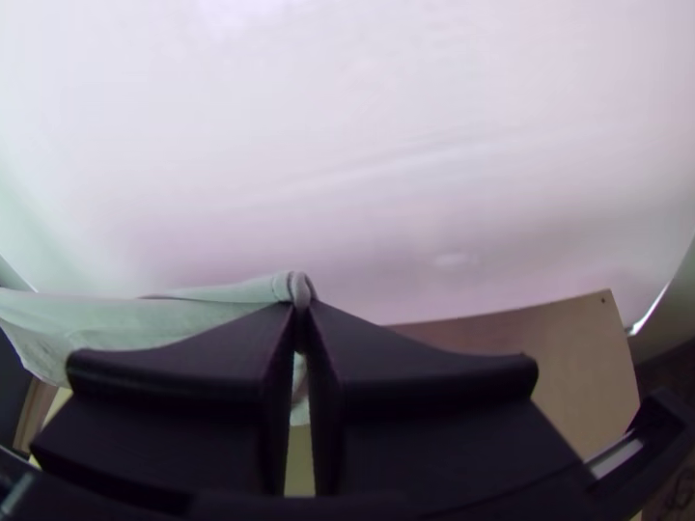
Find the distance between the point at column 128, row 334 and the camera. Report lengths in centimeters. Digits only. 15.2
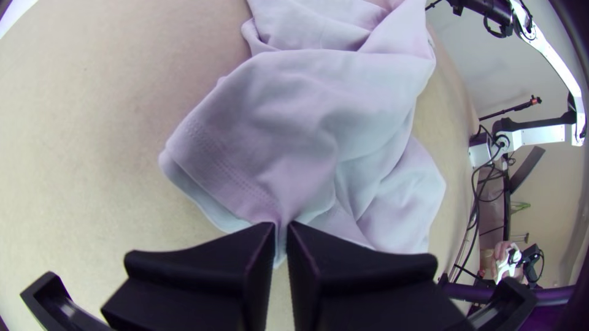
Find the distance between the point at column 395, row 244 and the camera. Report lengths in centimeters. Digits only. 15.9
